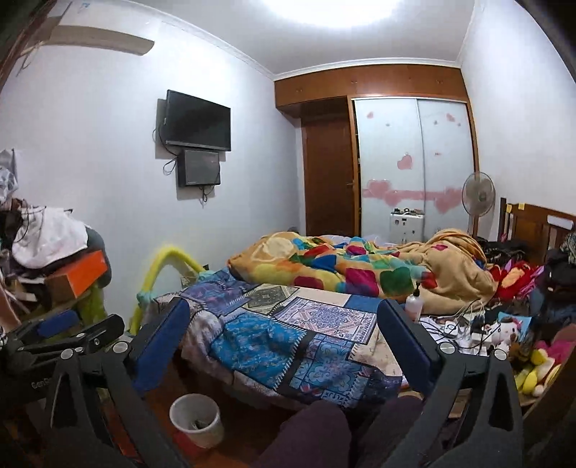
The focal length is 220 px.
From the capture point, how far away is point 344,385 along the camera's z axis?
467 millimetres

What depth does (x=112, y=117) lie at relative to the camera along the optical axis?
0.928m

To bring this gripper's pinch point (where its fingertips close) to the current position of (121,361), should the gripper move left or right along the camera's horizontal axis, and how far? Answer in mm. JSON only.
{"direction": "left", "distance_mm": 70}

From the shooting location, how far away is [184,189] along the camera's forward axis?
156.2 centimetres

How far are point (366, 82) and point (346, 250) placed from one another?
7.074 feet

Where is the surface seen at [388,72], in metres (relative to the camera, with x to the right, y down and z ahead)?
(1.282, -1.995, 1.879)

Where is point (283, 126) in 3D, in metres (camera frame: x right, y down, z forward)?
(0.029, -1.598, 2.900)

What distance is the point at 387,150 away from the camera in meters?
2.181

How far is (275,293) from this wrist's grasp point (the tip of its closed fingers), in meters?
0.797

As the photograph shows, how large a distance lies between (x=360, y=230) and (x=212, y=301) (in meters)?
2.152

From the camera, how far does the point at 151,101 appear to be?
3.772ft

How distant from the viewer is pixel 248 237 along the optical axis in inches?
93.00

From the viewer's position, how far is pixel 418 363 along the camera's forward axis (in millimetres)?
79

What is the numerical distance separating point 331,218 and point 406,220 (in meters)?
1.442

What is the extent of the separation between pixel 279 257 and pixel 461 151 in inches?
94.41

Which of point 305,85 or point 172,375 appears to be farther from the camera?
point 305,85

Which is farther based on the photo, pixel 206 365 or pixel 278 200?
pixel 278 200

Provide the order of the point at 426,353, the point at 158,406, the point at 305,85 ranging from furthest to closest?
the point at 305,85 → the point at 158,406 → the point at 426,353

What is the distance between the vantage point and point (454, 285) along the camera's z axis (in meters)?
0.714

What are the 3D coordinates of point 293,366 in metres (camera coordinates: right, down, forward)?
(0.035, 0.359, 0.552)

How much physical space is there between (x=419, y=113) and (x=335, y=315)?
98.42 inches

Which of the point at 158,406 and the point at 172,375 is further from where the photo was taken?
the point at 172,375

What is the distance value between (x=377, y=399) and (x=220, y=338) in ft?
1.658

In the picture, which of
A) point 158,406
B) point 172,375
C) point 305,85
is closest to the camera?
point 158,406

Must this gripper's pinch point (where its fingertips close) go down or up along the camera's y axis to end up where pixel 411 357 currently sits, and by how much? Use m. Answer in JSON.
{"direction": "down", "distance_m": 0.023}

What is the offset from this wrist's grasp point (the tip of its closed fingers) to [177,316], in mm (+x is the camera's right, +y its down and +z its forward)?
(-61, 8, -17)

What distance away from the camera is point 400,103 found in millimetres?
1962
